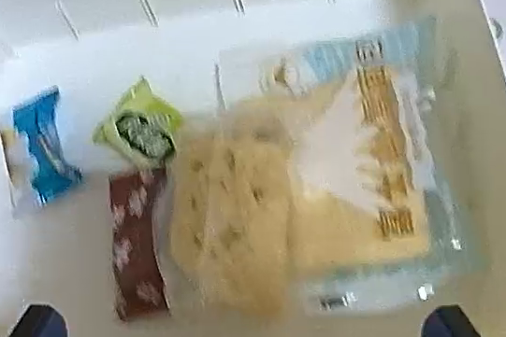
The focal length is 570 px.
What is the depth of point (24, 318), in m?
0.103
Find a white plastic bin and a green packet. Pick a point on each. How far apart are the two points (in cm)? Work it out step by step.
White plastic bin: at (93, 12), depth ≈ 36.3 cm
Green packet: at (139, 126), depth ≈ 32.1 cm
Difference in the image plane ≈ 8.9 cm
Depth difference = 36.3 − 32.1 = 4.2 cm
Total distance = √(difference in the image plane² + depth difference²) = √(8.9² + 4.2²) = 9.8 cm
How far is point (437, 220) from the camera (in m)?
0.247
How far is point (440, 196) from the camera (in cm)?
24.9
